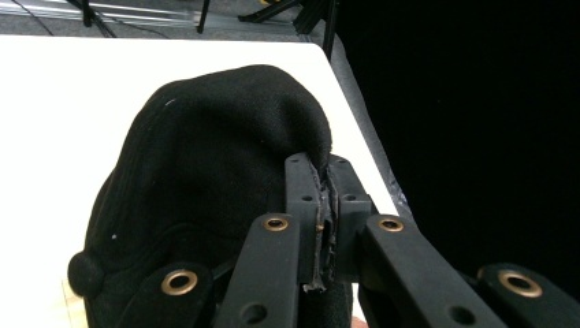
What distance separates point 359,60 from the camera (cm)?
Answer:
165.8 centimetres
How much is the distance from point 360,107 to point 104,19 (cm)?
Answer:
135.4 centimetres
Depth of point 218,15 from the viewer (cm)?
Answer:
149.8 centimetres
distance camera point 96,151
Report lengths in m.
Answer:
0.376 metres
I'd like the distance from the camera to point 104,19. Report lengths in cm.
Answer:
118.3 centimetres
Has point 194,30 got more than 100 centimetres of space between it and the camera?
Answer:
yes
